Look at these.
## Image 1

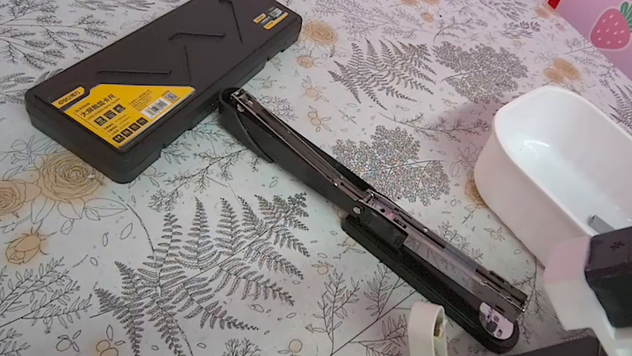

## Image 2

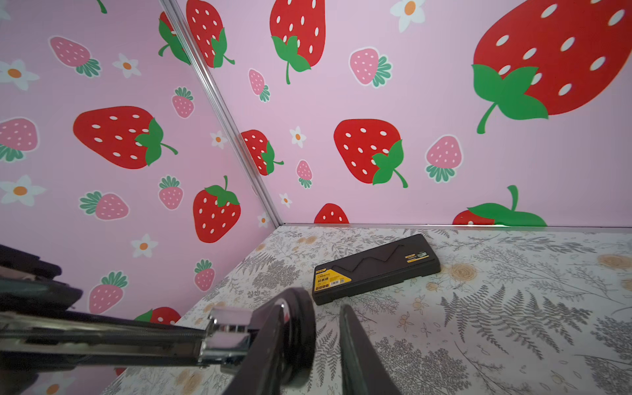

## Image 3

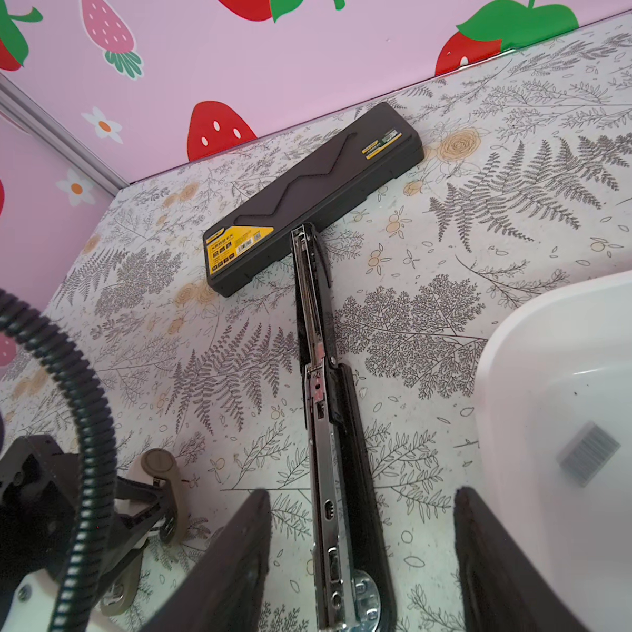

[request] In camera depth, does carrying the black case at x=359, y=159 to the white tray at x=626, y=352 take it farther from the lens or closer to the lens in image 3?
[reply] Closer.
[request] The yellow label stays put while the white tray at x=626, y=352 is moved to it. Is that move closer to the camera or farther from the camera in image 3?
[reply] Farther.
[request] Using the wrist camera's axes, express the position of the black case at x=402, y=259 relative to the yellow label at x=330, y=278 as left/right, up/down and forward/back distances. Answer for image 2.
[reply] Right: 13.6 centimetres, up: 4.8 centimetres, back: 3.9 centimetres.
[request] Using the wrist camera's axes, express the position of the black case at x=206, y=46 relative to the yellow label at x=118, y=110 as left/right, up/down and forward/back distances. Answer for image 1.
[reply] Right: 3.9 centimetres, up: 5.9 centimetres, forward: 7.4 centimetres.
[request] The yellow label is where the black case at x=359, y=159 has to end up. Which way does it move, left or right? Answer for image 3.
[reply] Left.
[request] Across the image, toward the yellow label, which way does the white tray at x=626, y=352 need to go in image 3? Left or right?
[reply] Left.
